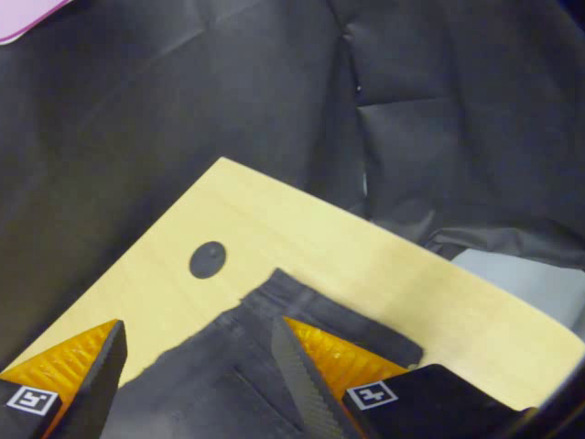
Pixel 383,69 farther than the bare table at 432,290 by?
I'd say 37 cm.
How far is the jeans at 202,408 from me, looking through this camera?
It's 20 cm away.
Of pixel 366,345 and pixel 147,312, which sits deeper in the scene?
I think pixel 147,312.
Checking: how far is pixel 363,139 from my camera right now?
I'd say 77 cm.
